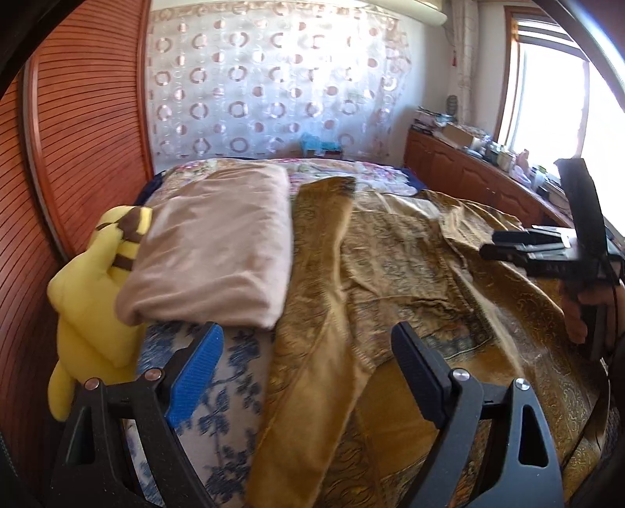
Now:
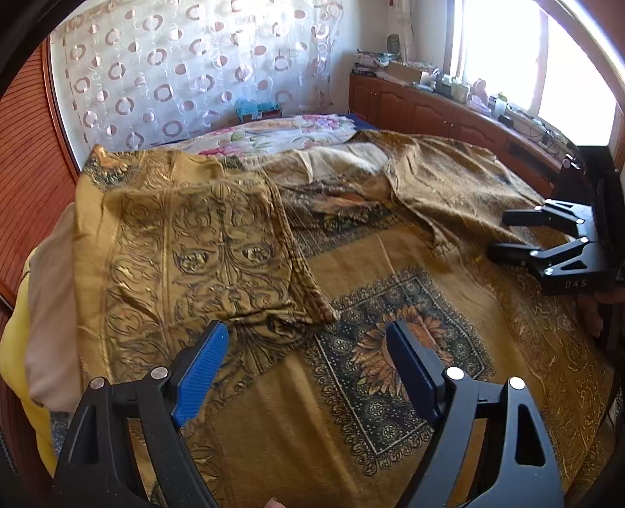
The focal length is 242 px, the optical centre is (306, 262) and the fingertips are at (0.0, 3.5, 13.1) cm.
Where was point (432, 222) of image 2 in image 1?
[462, 255]
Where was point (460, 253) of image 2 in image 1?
[475, 275]
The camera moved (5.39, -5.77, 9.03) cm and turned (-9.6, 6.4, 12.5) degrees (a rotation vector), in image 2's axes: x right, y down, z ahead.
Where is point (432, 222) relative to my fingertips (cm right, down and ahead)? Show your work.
Match in image 1: (462, 255)
Lens distortion: too large to triangulate
Estimated depth ≈ 17.3 cm
Right of the camera ≈ 10.1 cm
Down from the camera ≈ -3.2 cm
From the fingertips = (right, down, depth) − fingertips = (10.1, -3.2, 17.3) − (0.0, 3.5, 13.1) = (10.1, -6.7, 4.2) cm
Would the fingertips close on that exact spot? no
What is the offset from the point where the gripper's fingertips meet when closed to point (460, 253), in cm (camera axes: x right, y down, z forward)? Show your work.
Match in image 1: (475, 275)
Lens distortion: too large to triangulate
Estimated depth ≈ 16.0 cm
Right of the camera ≈ 12.0 cm
Down from the camera ≈ -0.7 cm
From the fingertips = (right, down, depth) − fingertips = (12.0, -0.7, 16.0) − (0.0, 3.5, 13.1) = (12.0, -4.2, 2.9) cm
Would the fingertips close on that exact spot? no
